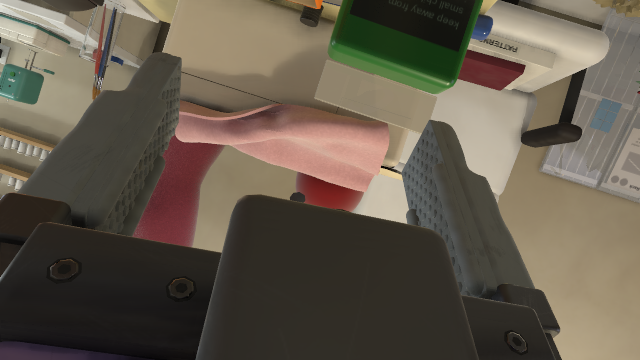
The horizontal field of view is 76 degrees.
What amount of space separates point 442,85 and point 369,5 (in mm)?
59

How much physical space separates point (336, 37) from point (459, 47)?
6.8 centimetres

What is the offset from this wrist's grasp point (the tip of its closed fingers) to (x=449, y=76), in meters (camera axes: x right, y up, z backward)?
(0.078, 0.034, -0.069)

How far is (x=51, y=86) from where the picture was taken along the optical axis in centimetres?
188.3

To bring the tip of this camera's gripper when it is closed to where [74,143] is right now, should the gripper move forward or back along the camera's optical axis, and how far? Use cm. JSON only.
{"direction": "back", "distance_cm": 6.0}

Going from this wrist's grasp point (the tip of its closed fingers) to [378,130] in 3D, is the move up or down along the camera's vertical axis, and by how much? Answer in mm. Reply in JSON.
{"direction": "up", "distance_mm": 46}

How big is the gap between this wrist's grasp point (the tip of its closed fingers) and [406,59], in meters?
0.096

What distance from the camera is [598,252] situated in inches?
70.21

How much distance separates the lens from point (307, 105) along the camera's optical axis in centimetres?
63.4

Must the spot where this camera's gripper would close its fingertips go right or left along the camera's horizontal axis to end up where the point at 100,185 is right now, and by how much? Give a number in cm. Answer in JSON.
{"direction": "left", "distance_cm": 4.2}

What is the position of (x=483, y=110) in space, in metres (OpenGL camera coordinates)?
(0.575, 0.245, -1.445)

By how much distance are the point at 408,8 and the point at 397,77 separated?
0.122 feet

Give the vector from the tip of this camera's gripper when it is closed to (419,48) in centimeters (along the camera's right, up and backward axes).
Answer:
(6.1, 4.9, -6.7)

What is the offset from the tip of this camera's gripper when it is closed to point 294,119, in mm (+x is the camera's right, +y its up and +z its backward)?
(-30, 65, -437)

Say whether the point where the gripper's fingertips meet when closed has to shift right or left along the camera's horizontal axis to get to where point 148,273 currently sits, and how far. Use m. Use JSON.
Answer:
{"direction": "left", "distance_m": 0.021}

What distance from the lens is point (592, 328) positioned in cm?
178.7

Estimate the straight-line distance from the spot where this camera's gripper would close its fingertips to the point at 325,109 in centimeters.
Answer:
48.4

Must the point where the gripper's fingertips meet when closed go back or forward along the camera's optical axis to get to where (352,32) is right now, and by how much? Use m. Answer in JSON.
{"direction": "forward", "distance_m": 0.065}

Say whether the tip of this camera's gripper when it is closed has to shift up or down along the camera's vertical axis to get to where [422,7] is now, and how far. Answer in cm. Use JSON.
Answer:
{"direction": "up", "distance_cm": 7.1}

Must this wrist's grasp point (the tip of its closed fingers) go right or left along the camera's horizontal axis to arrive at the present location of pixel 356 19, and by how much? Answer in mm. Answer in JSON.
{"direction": "right", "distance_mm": 26}
